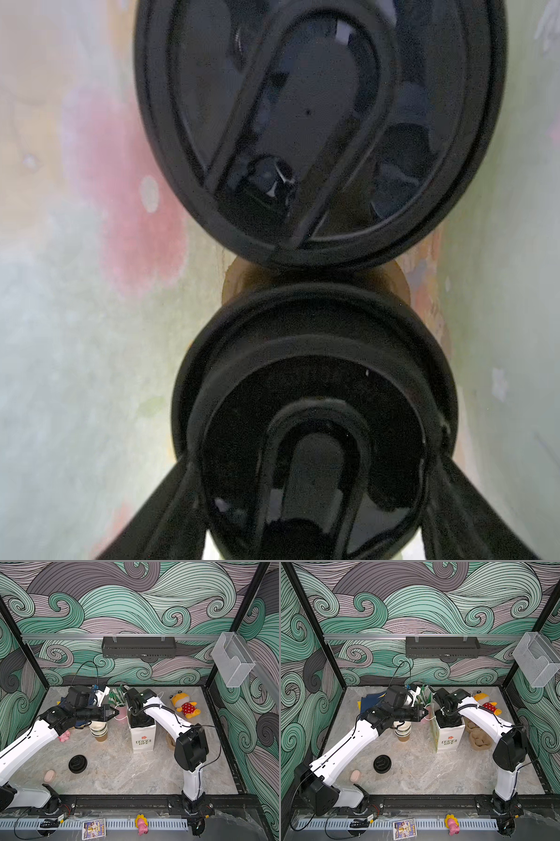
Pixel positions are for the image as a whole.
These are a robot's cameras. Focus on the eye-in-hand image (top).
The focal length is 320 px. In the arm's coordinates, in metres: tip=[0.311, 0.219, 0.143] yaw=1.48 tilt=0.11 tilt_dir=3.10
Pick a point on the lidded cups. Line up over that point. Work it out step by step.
Lidded cups: pixel (313, 388)
Where the gripper would land: (310, 455)
Error right in the picture ≈ 0.001 m
Error up in the picture ≈ 0.031 m
Picture right, in the arm's axes = (cos(yaw), sin(yaw)) = (cos(1.48), sin(1.48)) = (0.091, 0.996)
Picture up, in the arm's axes = (-sin(yaw), cos(yaw)) = (-0.996, 0.091)
Move = error right × picture right + error up × picture up = 0.001 × (0.091, 0.996) + 0.031 × (-0.996, 0.091) = (-0.031, 0.004) m
Target = tip + move = (0.311, 0.219) + (-0.031, 0.004) = (0.280, 0.223) m
Distance to move = √((-0.031)² + 0.004²) = 0.031 m
Already lined up (within 0.02 m)? 0.031 ≥ 0.02, so no
